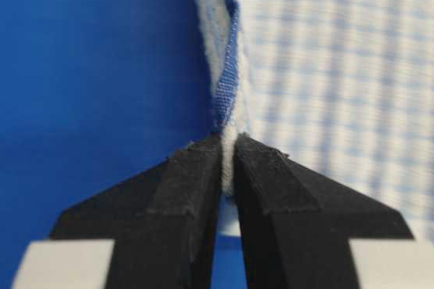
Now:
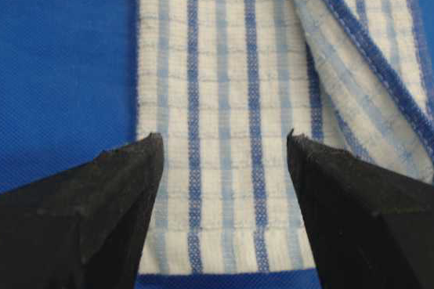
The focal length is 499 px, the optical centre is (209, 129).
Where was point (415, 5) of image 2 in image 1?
out of view
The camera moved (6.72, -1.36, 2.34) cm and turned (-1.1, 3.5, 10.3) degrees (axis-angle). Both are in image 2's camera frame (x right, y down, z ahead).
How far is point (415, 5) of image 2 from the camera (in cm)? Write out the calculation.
In image 1: out of view, so can't triangulate
Depth ≈ 24.8 cm
